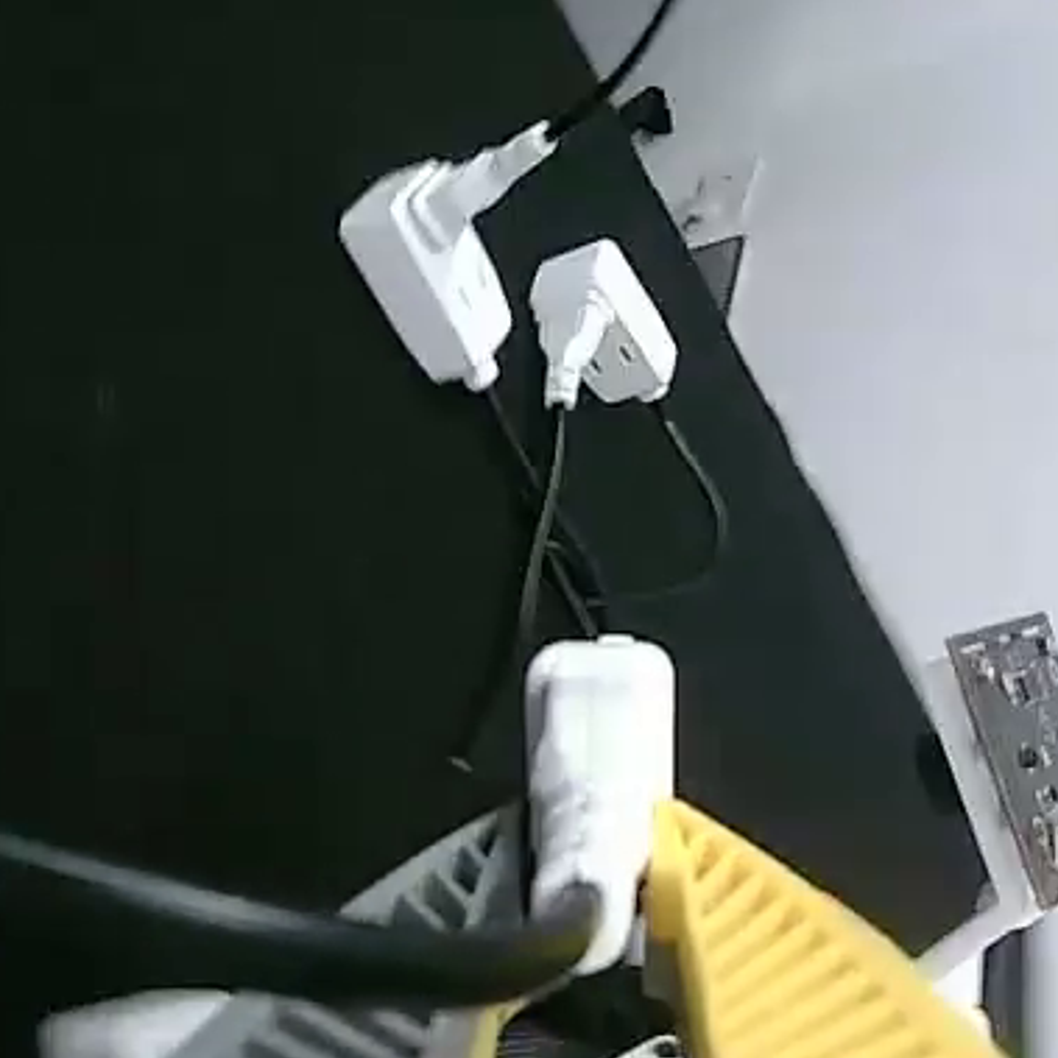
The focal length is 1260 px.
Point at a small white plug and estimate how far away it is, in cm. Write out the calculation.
Position in the image: (598, 693)
Edges: (600, 640), (600, 970)
Size in pixels = 970 - 640 = 330 px
Actual size ≈ 3.1 cm
Distance from the camera = focal length × actual size / size in pixels = 1260 × 3.1 / 330 = 11.8 cm
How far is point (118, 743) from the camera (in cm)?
24.4
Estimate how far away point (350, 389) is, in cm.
31.2
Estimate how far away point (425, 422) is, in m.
0.332
